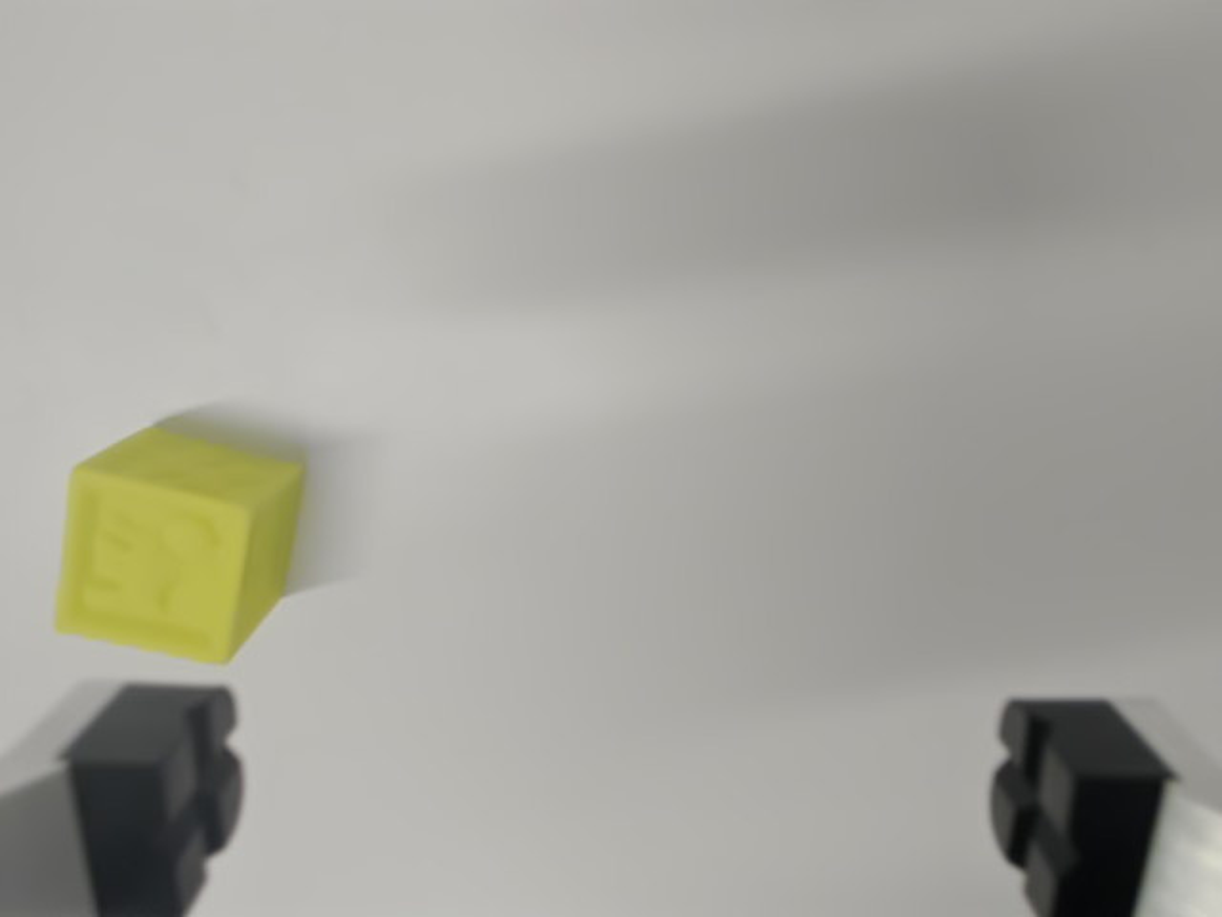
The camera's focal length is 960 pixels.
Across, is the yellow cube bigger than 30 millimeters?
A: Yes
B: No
A
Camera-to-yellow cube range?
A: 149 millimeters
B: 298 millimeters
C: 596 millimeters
B
